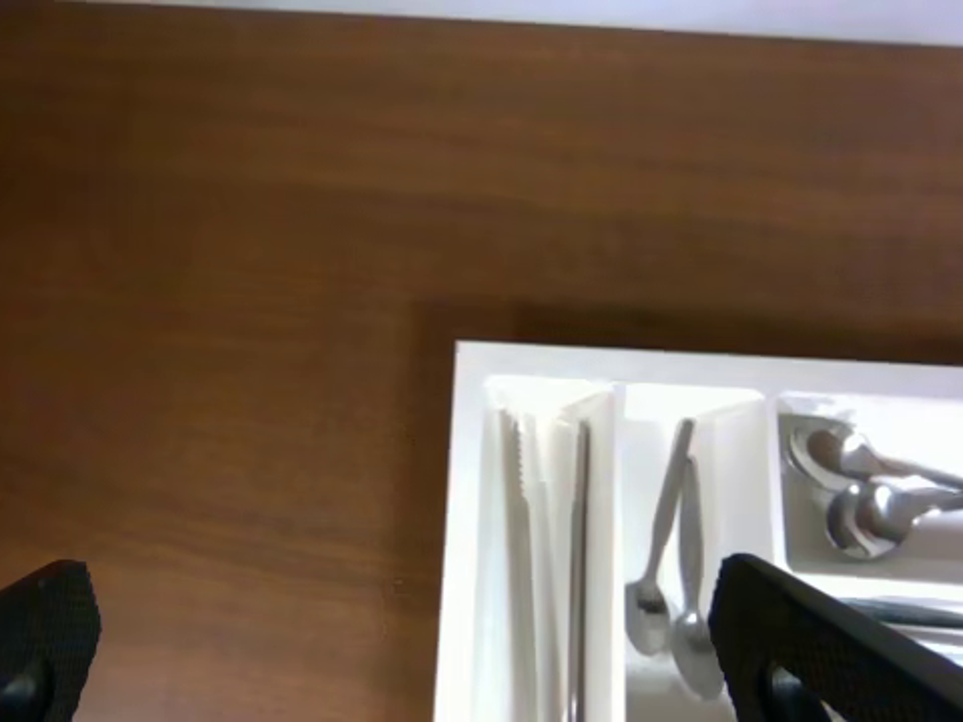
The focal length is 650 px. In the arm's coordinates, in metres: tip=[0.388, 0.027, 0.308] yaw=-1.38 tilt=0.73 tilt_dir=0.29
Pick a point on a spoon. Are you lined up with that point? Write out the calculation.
Spoon: at (873, 512)
Going straight down, the gripper lands at: (451, 554)
Gap right in the picture ≈ 0.240 m
Gap up in the picture ≈ 0.023 m
Picture right, in the arm's axes = (cos(yaw), sin(yaw)) = (cos(-1.38), sin(-1.38)) = (0.190, -0.982)
Picture up, in the arm's axes = (-sin(yaw), cos(yaw)) = (0.982, 0.190)
Move = gap right × picture right + gap up × picture up = 0.240 × (0.190, -0.982) + 0.023 × (0.982, 0.190) = (0.068, -0.231) m
New position = tip + move = (0.388, 0.027) + (0.068, -0.231) = (0.456, -0.204) m
Distance to move = √(0.068² + (-0.231)²) = 0.241 m
Lined up (within 0.02 m)? 0.241 ≥ 0.02, so no
